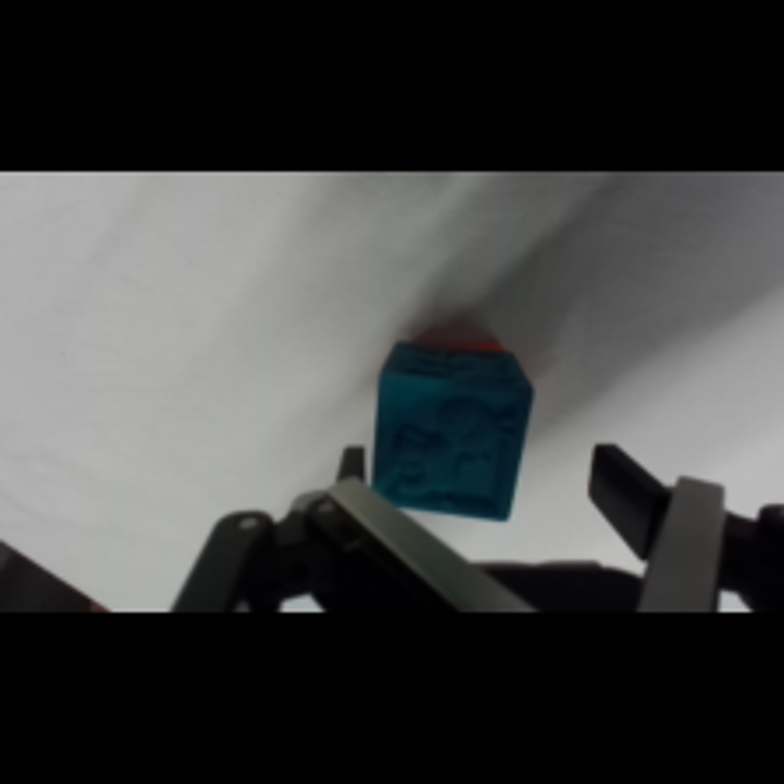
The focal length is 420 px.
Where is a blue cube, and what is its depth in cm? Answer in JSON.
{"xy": [449, 428], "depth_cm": 16.3}
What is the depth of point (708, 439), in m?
0.256
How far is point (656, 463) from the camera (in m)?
0.264
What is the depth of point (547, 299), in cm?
23.2
